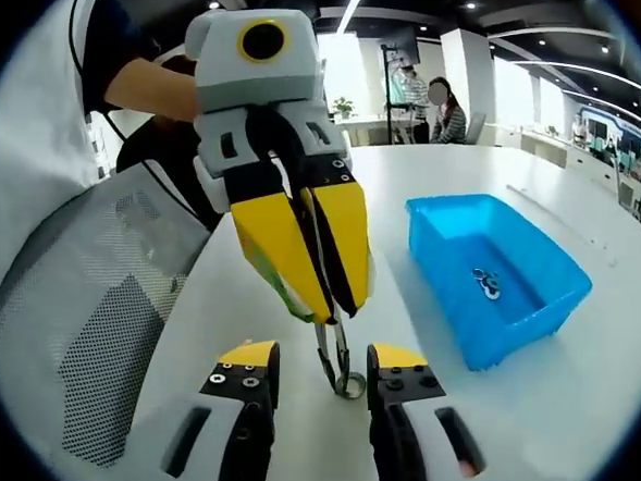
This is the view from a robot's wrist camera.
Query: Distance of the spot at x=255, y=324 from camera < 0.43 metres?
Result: Yes.
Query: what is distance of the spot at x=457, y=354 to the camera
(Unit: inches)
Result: About 4.9 inches.
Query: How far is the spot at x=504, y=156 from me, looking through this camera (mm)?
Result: About 581 millimetres.
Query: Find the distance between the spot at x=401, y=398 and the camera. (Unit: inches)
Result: About 2.5 inches.
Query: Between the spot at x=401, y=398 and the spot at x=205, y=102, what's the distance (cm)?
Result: About 17.4 centimetres.
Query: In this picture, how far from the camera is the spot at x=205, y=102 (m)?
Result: About 0.106 metres.
